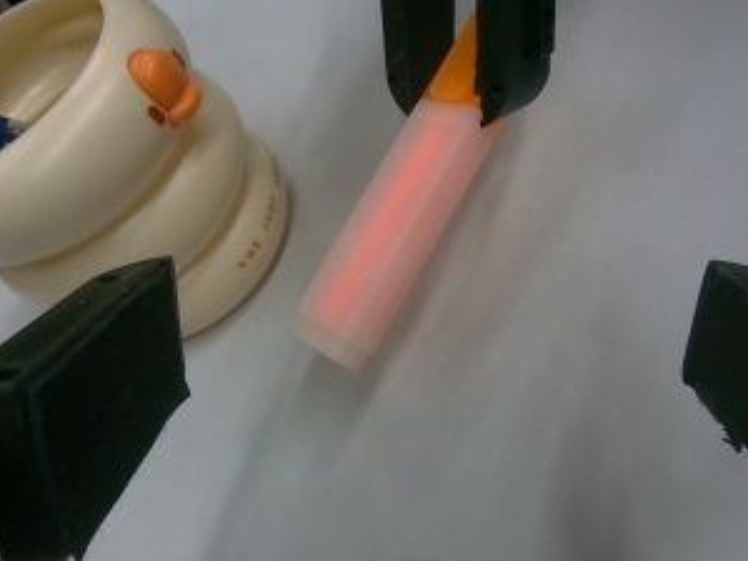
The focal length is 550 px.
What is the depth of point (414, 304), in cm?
19.1
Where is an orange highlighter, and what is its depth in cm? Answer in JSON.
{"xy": [391, 231], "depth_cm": 15.1}
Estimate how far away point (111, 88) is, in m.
0.145
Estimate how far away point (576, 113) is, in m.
0.207
